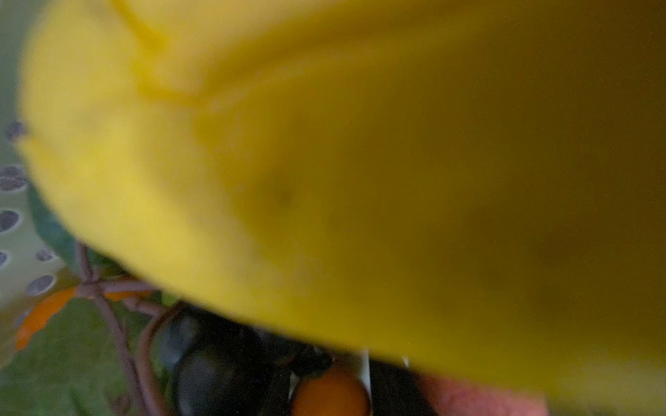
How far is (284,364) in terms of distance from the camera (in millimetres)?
64

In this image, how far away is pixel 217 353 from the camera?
0.056 meters

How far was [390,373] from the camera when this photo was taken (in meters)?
0.068

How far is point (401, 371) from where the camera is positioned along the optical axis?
0.226 ft

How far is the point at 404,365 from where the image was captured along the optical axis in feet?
0.231

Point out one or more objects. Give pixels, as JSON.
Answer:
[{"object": "blurred yellow fruit", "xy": [324, 162]}]

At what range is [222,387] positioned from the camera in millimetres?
54

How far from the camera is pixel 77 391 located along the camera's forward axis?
8.1 centimetres
